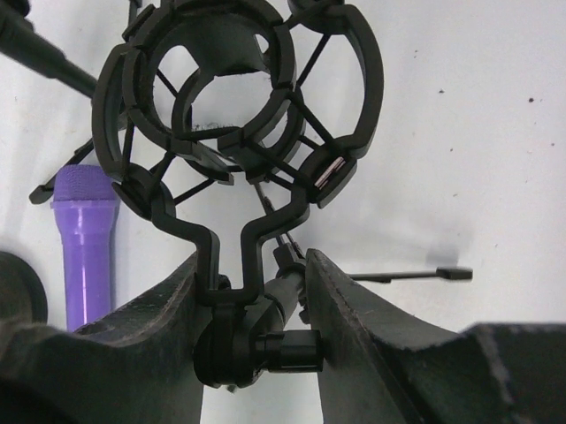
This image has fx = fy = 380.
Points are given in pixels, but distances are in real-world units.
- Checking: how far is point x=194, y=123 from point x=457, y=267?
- 9.4 inches
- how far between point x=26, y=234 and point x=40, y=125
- 4.0 inches
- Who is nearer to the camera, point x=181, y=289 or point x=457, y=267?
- Point x=181, y=289
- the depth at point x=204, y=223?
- 12.4 inches
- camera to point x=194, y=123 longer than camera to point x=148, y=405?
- Yes
